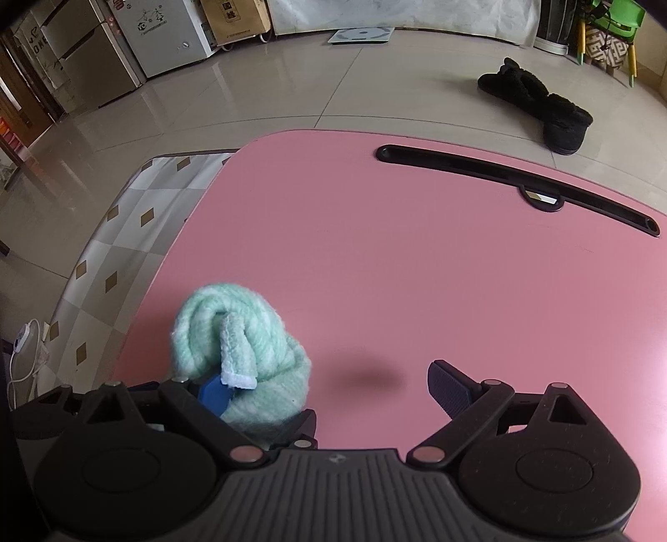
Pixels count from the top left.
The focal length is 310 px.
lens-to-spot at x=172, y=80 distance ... 118 cm
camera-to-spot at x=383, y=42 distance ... 95 cm
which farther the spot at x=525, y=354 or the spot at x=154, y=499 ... The spot at x=525, y=354
